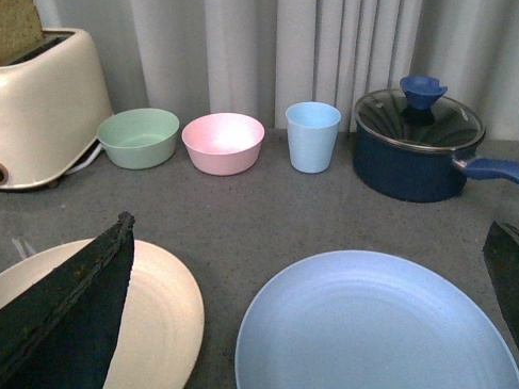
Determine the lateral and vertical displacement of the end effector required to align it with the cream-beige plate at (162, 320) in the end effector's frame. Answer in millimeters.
106 millimeters to the left / 261 millimeters down

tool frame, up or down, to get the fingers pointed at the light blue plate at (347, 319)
down

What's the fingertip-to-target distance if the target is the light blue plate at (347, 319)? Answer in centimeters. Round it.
~33 centimeters

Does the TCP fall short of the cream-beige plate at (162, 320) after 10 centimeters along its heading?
yes

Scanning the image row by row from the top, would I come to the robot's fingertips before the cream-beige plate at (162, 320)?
yes

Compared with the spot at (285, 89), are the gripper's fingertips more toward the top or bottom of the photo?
bottom

